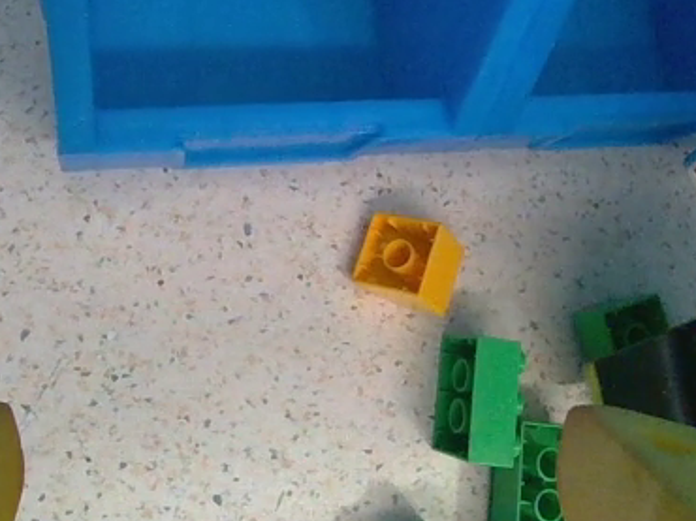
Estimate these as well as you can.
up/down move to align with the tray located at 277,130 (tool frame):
0.030 m down.
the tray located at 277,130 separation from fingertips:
0.171 m.
